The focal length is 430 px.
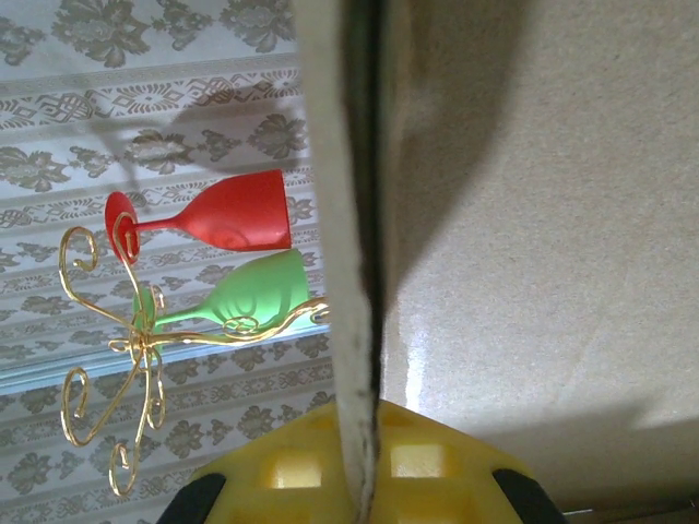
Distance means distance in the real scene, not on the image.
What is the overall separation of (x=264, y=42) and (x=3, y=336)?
0.701 m

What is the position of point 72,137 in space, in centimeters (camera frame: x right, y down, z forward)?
(-28.5, -12.7, 42.9)

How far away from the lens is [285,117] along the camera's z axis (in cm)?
46.9

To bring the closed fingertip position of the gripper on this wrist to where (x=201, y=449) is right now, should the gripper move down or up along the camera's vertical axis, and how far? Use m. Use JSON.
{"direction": "down", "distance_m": 0.316}

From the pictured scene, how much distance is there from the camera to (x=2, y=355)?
778mm

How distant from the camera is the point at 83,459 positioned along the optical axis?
77.7 cm

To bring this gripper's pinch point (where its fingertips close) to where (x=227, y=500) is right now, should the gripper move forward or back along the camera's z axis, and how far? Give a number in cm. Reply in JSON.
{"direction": "back", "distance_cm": 3.5}

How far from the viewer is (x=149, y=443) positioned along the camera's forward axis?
2.606ft

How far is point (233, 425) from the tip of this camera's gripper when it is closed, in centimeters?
80.9

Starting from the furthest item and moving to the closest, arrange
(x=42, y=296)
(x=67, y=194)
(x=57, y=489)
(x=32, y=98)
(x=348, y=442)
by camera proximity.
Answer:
(x=57, y=489)
(x=42, y=296)
(x=67, y=194)
(x=32, y=98)
(x=348, y=442)

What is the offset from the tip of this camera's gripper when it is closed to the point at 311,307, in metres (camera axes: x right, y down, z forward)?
(-0.039, 0.006, 0.301)

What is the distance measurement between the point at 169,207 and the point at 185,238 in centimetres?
7.1

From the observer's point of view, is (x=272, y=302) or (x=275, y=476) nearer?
(x=275, y=476)

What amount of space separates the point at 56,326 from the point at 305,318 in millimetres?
567

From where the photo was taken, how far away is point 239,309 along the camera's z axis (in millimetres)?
417

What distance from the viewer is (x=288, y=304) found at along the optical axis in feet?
1.373

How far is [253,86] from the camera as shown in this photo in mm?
429

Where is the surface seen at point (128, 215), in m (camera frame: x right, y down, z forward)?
(-0.224, -0.046, 0.422)

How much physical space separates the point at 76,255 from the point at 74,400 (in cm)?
39.7

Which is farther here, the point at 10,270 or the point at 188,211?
the point at 10,270

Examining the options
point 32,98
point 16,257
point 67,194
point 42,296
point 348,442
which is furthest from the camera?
point 42,296

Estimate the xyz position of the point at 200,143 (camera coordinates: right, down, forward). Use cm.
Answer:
(-17.0, -13.2, 47.3)

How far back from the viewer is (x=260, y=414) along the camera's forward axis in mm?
829

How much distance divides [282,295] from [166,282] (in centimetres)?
36.8

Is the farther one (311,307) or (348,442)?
(311,307)

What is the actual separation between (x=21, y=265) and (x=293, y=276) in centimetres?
42.8

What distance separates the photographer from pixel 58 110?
40.3 centimetres
